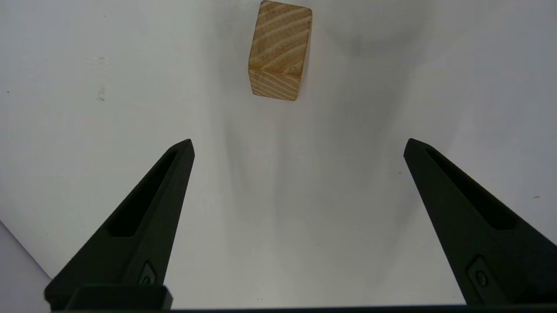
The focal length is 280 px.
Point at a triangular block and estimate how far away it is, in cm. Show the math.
Pixel: (280, 52)
Edges: (251, 45), (305, 55)
Size in the image = √((305 - 251)² + (55 - 45)²) = 55 px
Physical size ≈ 2.5 cm
Depth = focal length × physical size / size in the image = 280 × 2.5 / 55 = 12.7 cm
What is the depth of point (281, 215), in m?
0.220
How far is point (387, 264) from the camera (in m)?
0.242
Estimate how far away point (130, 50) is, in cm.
15.4
